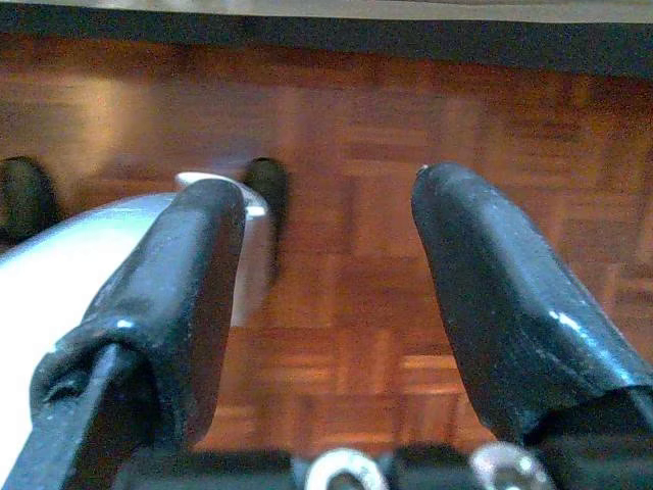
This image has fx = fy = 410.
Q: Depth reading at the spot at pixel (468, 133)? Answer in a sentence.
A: The spot at pixel (468, 133) lies at roughly 63 cm from the camera.
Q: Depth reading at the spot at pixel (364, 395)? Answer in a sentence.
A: The spot at pixel (364, 395) lies at roughly 72 cm from the camera.
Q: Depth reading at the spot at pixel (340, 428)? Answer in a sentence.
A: The spot at pixel (340, 428) lies at roughly 73 cm from the camera.
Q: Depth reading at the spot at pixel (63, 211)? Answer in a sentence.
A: The spot at pixel (63, 211) lies at roughly 61 cm from the camera.
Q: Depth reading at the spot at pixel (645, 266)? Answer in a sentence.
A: The spot at pixel (645, 266) lies at roughly 72 cm from the camera.
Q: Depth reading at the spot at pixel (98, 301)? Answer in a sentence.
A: The spot at pixel (98, 301) lies at roughly 6 cm from the camera.
